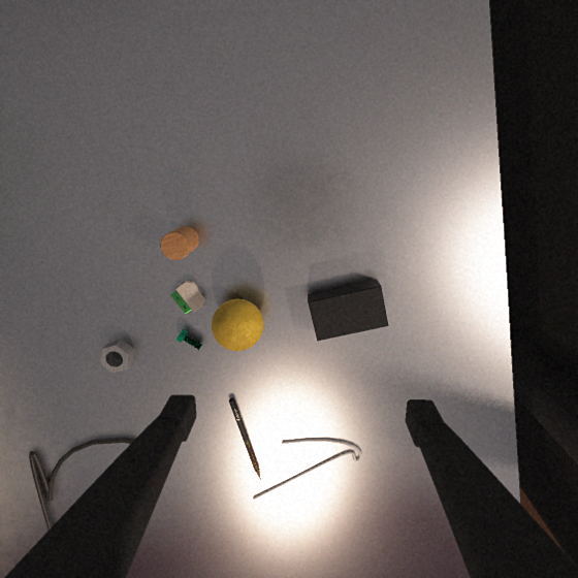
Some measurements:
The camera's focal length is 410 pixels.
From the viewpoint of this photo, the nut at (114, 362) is 49.2cm away.
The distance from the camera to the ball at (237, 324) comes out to 42.4cm.
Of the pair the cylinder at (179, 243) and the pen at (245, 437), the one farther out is the pen.
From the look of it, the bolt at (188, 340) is 47.8cm from the camera.
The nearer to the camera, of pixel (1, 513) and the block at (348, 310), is the block at (348, 310).
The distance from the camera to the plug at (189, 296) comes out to 46.7cm.
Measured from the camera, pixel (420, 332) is 48.0cm away.
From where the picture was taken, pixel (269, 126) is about 41.9cm away.
